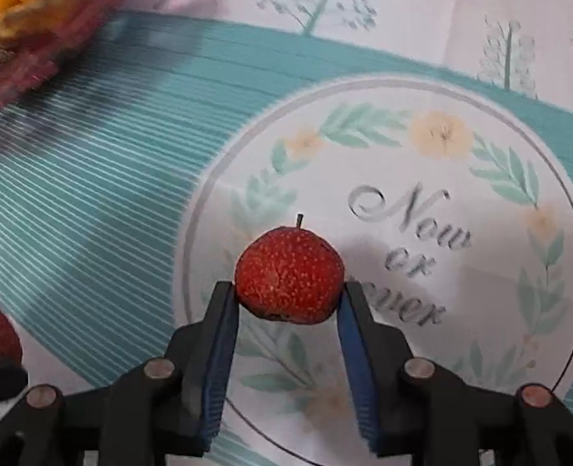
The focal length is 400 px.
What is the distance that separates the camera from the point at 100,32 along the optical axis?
259 mm

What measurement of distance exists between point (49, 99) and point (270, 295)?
0.24 meters

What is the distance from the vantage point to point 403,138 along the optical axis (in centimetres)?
18.8

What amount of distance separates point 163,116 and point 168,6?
0.376 feet

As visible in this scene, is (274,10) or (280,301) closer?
(280,301)

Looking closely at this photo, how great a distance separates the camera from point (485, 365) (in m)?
0.14

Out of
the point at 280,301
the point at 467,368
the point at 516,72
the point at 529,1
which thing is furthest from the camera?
the point at 529,1

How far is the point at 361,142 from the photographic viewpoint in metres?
0.19

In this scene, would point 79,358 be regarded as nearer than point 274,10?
Yes

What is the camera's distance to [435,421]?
0.07m

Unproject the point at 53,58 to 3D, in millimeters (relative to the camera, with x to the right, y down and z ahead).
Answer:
(-136, -96, 185)

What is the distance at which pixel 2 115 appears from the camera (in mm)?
241

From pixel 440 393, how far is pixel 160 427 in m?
0.06

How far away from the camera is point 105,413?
0.07 meters

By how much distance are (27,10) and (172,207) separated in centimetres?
15.3

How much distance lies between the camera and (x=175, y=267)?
0.587 ft

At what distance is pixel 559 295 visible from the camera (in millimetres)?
149

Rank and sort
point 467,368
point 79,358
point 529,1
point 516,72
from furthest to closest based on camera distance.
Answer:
point 529,1 → point 516,72 → point 79,358 → point 467,368

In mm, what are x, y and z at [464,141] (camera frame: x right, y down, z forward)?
(90, -44, 183)

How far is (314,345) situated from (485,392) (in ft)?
0.29

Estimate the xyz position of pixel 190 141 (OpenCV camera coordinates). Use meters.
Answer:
(-0.051, -0.048, 0.204)

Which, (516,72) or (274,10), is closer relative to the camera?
(516,72)

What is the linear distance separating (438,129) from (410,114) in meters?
0.02
